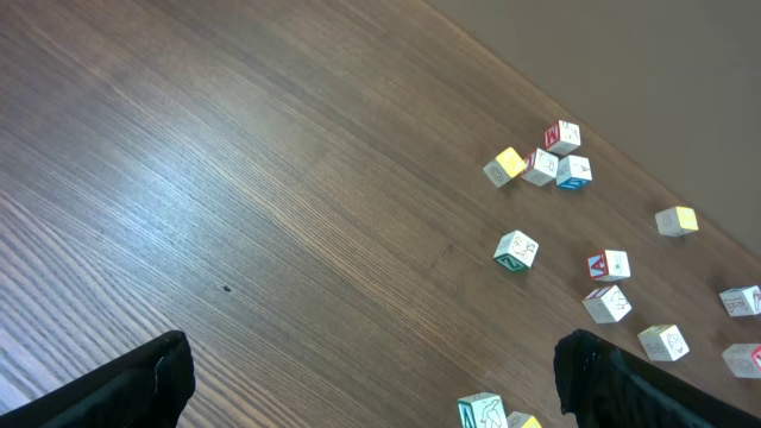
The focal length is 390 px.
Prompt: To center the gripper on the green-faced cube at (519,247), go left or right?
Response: Right

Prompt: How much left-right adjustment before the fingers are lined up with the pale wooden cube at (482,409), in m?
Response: 0.089 meters right

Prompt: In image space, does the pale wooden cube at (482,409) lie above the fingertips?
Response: No

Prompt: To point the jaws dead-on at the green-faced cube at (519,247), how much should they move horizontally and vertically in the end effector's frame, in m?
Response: 0.145 meters right, 0.137 meters down

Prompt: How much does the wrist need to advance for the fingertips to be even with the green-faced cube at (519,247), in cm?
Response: Around 27.8 centimeters

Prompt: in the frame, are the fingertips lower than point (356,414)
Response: No

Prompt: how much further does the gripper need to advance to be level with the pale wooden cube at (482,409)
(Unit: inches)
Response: Around 6.2 inches

